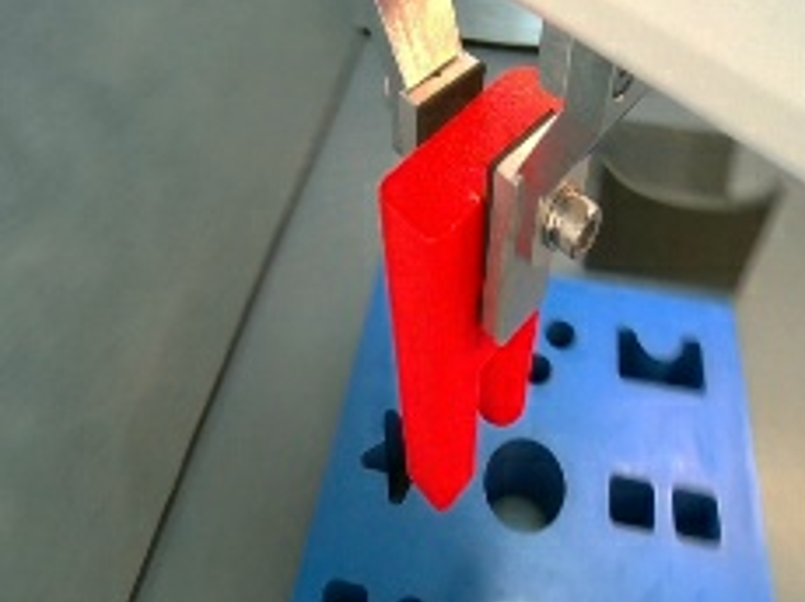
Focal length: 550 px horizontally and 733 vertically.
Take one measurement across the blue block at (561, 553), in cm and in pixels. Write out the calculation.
Physical size ≈ 22.9 cm
Edge pixels: (306, 553), (764, 553)
Apparent size = 764 - 306 = 458 px
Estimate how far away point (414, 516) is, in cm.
28.4
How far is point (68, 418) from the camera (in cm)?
30.4
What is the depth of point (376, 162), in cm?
49.6
